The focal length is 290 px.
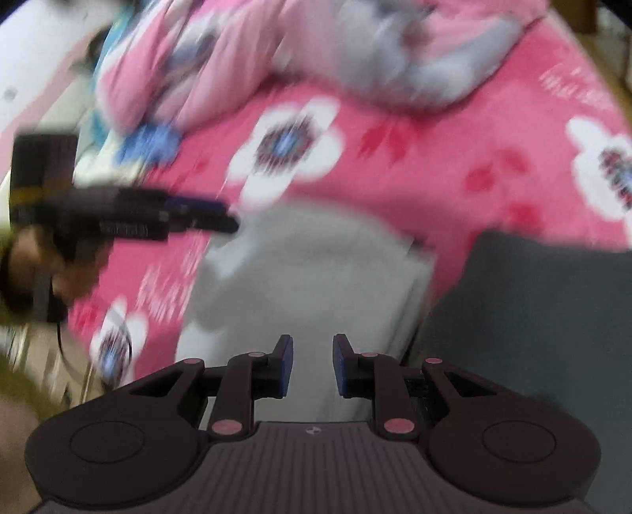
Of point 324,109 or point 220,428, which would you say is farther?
point 324,109

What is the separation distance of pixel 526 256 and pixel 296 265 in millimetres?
186

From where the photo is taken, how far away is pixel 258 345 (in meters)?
0.244

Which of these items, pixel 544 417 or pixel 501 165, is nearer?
pixel 544 417

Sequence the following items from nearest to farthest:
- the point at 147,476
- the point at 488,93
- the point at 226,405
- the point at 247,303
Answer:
the point at 147,476 < the point at 226,405 < the point at 247,303 < the point at 488,93

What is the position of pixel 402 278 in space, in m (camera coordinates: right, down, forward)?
(0.068, 0.006, 0.227)

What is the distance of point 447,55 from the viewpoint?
1.117 ft

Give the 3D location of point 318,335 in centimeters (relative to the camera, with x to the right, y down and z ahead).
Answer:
(0.0, 5.2, 22.9)

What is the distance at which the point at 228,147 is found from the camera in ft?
1.752

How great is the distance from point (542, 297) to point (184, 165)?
0.675m

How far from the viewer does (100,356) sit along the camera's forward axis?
0.446 m

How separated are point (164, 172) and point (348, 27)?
0.535 m

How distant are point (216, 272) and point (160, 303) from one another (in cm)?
23.7

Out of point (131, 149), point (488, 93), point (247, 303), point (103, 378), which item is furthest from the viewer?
point (131, 149)

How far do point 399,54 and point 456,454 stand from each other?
0.438 metres

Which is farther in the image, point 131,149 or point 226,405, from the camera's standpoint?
point 131,149

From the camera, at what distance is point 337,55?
13.49 inches

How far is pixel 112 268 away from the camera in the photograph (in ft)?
1.835

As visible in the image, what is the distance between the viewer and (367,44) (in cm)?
29.8

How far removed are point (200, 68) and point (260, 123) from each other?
0.228 meters

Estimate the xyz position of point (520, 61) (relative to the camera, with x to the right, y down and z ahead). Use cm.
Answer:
(38.0, -39.3, 34.0)

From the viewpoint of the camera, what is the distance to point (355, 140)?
0.406m

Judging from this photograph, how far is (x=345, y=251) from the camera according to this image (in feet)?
0.812
